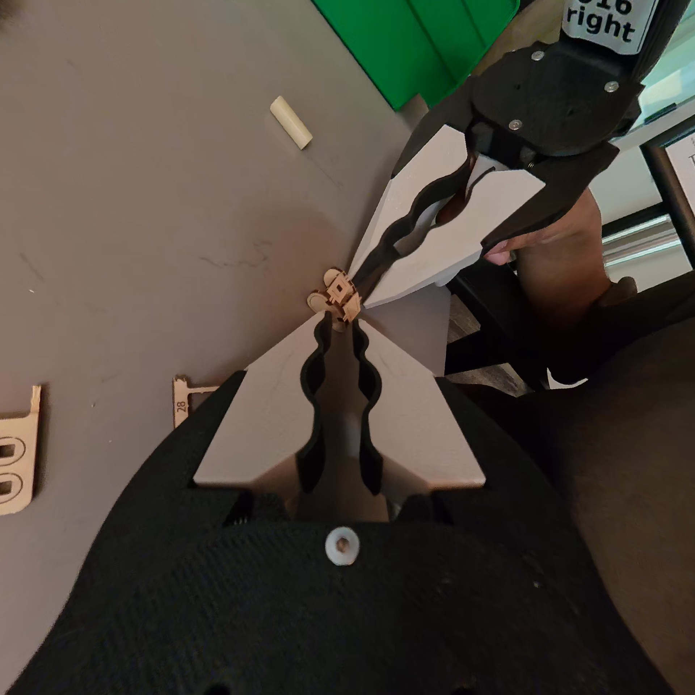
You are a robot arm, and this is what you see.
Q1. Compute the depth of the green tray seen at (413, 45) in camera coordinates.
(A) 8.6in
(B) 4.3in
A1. A

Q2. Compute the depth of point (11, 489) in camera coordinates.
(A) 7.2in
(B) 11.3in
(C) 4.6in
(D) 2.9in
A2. D

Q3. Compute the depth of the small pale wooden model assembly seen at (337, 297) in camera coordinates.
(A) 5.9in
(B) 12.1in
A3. A

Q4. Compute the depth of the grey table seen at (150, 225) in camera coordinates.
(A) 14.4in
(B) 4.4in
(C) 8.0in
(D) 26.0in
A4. B

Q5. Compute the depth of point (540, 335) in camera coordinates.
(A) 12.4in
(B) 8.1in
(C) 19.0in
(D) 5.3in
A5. A

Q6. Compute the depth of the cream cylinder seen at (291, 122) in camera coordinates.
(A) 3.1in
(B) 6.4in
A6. B

